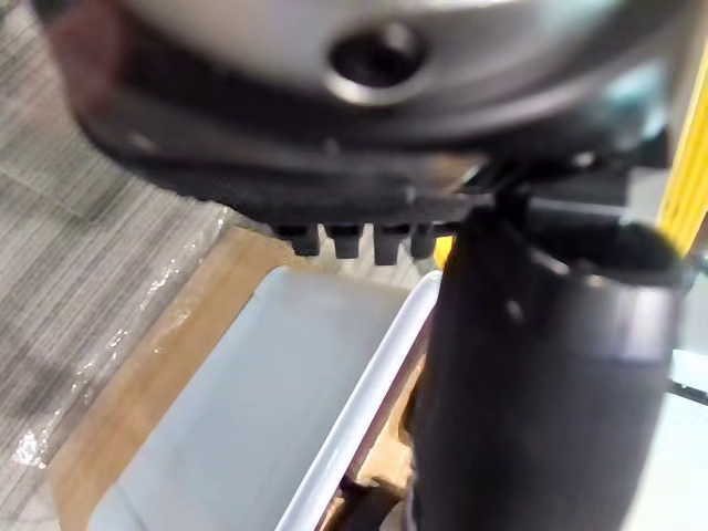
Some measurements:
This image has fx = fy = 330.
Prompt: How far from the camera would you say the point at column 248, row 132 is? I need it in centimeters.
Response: 4.7 cm.

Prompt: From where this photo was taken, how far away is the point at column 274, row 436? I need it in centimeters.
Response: 38.7 cm.

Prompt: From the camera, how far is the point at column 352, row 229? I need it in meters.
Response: 0.119 m.

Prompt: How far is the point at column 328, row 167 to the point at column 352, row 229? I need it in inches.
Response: 2.7 in.

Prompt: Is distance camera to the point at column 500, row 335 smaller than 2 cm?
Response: Nope.

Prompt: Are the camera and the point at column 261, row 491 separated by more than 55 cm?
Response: Nope.

